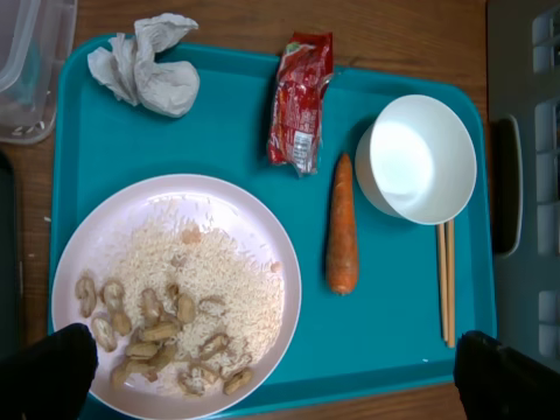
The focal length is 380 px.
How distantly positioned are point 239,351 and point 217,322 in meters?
0.03

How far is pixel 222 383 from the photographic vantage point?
0.993 ft

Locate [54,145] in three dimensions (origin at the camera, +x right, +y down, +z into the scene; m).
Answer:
(-0.172, -0.049, 0.285)

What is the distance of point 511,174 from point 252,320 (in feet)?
1.04

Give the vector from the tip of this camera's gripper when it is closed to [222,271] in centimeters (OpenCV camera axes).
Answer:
(-4.6, 1.6, 21.7)

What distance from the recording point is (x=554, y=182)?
1.224 feet

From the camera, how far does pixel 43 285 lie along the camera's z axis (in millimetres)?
275

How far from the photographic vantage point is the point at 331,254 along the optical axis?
1.098 ft

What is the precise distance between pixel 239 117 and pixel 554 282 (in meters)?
0.34

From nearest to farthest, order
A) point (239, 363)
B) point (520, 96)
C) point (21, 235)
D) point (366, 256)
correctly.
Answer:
point (21, 235) → point (239, 363) → point (366, 256) → point (520, 96)

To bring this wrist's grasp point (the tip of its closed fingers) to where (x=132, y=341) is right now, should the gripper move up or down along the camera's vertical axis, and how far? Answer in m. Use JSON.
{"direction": "down", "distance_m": 0.065}

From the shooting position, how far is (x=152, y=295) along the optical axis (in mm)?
288

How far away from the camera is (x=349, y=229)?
340 millimetres

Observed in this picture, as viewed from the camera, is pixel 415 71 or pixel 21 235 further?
pixel 415 71

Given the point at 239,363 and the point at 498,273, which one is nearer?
the point at 239,363

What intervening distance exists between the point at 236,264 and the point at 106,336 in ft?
0.36

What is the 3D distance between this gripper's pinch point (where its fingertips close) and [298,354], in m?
0.26

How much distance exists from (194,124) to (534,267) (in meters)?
0.36

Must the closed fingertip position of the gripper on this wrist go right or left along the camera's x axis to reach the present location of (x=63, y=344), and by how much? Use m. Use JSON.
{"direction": "left", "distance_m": 0.045}

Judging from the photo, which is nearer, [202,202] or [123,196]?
[123,196]

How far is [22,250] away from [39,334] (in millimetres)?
62

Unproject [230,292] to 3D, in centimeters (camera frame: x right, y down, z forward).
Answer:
(-4.1, 6.8, 31.2)

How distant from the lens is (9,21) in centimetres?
28.5

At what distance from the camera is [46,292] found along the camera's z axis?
0.904 ft

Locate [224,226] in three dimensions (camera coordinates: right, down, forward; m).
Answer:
(-0.046, 0.014, 0.316)

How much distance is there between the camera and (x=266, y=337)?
0.32 metres

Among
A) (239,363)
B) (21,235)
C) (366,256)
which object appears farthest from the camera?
(366,256)
